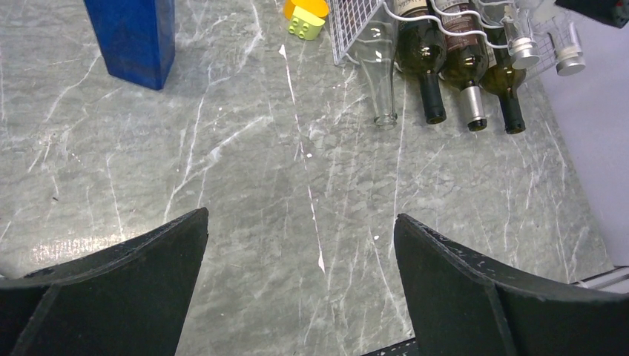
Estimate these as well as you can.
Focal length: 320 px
<question>Given the point at (366, 296) and the point at (145, 206), return the one farther from the camera. Reply in plain English.</question>
<answer>The point at (366, 296), it's more distant.</answer>
<question>Given the point at (385, 223) and the point at (99, 285), return the one farther from the camera. Reply in plain English.</question>
<answer>The point at (385, 223), it's more distant.</answer>
<question>Given the point at (196, 263) and the point at (77, 245), return the one farther from the camera. Reply in plain English.</question>
<answer>The point at (77, 245), it's more distant.</answer>
<question>Guess how far the point at (488, 37) is from the lens. Roughly is fine. Reply in plain English.</question>
<answer>Close to 20 in.</answer>
<question>Between the point at (366, 296) and the point at (77, 245), what's the distance? Roughly is fine. Reply in plain English.</question>
<answer>Close to 13 in.</answer>
<question>Measure the straight-line distance from the point at (488, 37) to the point at (145, 206). Roughly is fine. Reply in plain English.</question>
<answer>Approximately 22 in.</answer>
<question>Please estimate how far the point at (99, 285) lies from the point at (385, 223). Roughly is fine. Reply in plain English.</question>
<answer>Somewhere around 16 in.</answer>
